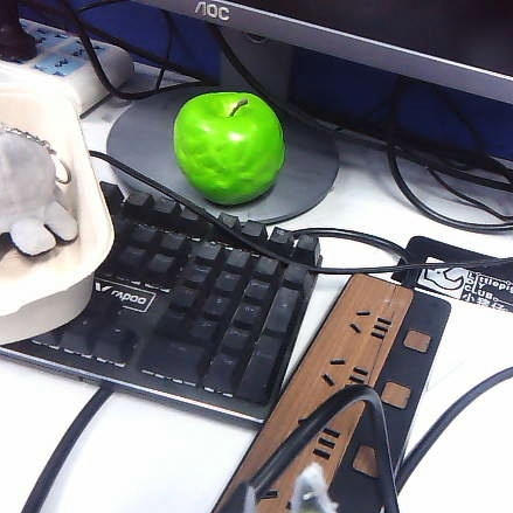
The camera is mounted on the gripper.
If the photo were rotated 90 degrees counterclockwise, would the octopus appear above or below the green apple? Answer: Below
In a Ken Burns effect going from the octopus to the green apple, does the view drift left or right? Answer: Right
